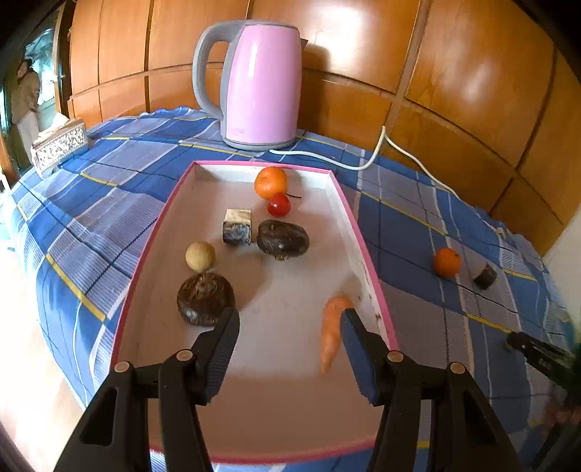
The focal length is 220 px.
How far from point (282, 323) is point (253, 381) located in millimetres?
49

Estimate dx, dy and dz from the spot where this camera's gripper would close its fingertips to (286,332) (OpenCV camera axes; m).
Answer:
(-0.002, 0.023, 0.025)

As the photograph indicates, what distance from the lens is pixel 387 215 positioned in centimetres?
29.2

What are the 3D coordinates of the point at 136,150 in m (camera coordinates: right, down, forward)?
(-0.303, -0.203, 0.334)

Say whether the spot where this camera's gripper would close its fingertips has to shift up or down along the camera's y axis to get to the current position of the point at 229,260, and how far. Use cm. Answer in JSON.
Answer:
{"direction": "up", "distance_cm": 2.8}

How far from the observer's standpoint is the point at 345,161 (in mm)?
382

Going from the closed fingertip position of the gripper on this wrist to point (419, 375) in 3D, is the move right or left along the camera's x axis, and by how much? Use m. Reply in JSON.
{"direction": "right", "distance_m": 0.047}

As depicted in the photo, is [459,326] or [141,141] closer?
[459,326]

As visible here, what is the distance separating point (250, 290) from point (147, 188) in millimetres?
216

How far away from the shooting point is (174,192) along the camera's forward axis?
20.7cm

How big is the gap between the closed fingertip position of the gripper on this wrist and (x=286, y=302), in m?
0.042

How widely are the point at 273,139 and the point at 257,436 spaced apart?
0.389 meters

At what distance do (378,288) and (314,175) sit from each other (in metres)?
0.174

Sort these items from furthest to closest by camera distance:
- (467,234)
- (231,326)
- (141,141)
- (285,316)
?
(141,141)
(467,234)
(285,316)
(231,326)

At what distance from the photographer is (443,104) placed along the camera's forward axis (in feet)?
1.042

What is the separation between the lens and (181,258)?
0.183 m

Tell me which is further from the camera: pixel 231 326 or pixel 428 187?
pixel 428 187

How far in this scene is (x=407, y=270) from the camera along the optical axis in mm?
227

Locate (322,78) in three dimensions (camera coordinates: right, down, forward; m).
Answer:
(0.075, -0.386, 0.382)

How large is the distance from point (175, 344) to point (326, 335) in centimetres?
10.8

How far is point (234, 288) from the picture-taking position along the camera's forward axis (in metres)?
0.173

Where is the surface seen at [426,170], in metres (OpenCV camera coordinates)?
(0.335, -0.198, 0.440)

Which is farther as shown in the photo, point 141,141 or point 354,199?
point 141,141

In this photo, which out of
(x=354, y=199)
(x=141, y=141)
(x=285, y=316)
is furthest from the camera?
(x=141, y=141)

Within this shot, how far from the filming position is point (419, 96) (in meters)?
0.331

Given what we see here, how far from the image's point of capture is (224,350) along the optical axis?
0.286 feet

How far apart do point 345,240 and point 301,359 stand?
127mm
